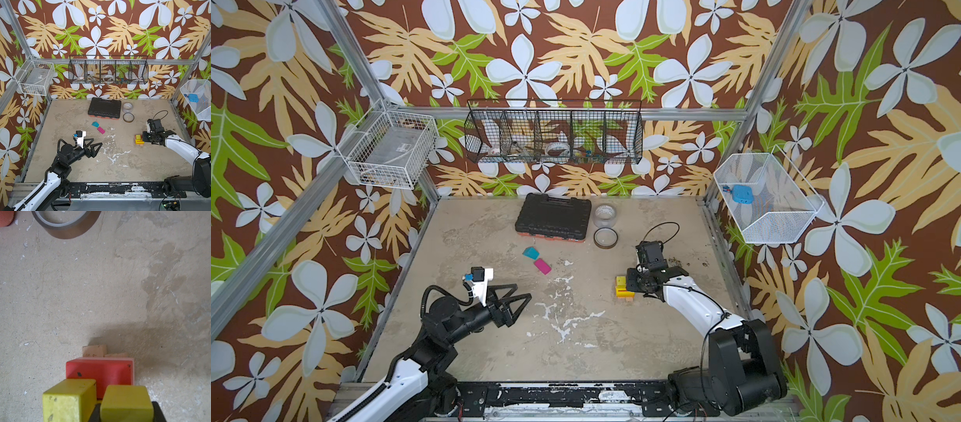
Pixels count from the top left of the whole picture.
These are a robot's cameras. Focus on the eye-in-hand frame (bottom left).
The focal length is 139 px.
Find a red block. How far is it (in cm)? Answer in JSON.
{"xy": [99, 372], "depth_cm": 12.1}
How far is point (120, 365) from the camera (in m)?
0.12
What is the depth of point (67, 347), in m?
0.17
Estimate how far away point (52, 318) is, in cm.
17.9
